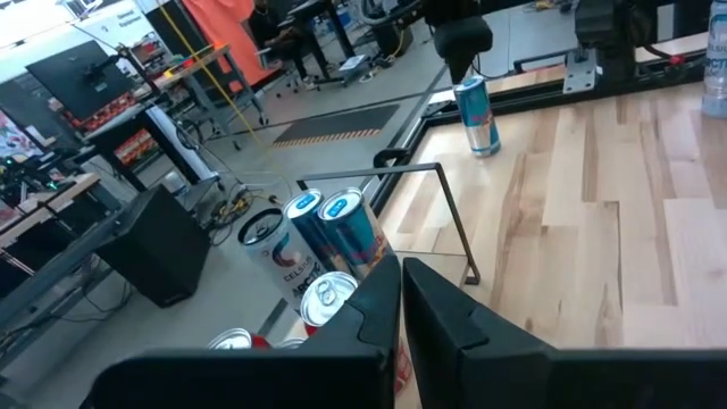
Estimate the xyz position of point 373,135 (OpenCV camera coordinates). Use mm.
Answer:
(53, -586, 3003)

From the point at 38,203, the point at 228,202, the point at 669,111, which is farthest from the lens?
the point at 228,202

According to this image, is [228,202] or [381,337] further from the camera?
[228,202]

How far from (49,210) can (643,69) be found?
109.99 inches

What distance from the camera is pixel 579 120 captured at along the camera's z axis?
0.626 meters

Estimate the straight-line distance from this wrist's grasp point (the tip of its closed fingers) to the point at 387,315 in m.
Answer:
0.041

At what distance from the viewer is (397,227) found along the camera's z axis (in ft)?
2.006

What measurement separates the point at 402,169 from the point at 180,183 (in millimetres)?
3485

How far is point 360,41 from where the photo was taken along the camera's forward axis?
4.954 m

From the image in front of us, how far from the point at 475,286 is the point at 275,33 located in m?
4.750

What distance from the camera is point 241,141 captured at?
439.0 centimetres

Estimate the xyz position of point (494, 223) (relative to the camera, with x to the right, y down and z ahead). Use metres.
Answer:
(0.183, 0.022, 0.527)

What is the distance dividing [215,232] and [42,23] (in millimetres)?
3293

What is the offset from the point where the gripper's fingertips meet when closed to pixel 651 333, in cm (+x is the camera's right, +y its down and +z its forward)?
(25.3, 9.7, 22.6)

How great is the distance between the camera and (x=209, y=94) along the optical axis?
451.9cm

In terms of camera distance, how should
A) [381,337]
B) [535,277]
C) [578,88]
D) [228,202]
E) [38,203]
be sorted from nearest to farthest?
[381,337] → [535,277] → [578,88] → [38,203] → [228,202]

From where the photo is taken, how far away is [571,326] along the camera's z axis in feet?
1.218

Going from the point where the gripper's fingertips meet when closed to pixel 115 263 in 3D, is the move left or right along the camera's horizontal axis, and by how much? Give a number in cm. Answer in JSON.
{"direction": "left", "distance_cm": 143.8}

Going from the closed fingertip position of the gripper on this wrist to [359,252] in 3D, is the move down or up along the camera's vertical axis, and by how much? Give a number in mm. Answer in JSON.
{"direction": "down", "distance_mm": 30}

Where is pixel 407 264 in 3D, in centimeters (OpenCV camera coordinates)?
(1.1, 1.6, 10.1)

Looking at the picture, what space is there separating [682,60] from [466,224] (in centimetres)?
45.8

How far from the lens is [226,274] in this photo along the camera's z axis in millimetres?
2300

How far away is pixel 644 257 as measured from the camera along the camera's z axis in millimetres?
395

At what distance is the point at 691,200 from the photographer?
1.386 feet

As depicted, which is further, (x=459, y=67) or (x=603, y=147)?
(x=603, y=147)

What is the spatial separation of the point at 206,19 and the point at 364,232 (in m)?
5.233
